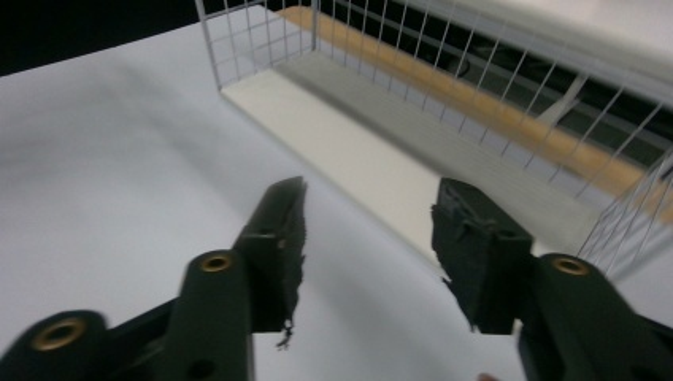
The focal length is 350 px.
[request] What's the range from the camera to point (21, 123)?
Options: 729 mm | 371 mm | 189 mm
[reply] 371 mm
[request] Which one is closer to the lens, point (132, 137) or point (27, 81), in this image?
Options: point (132, 137) | point (27, 81)
[reply] point (132, 137)
[request] Is point (54, 277) at a shallower depth than point (70, 177)?
Options: No | Yes
[reply] Yes
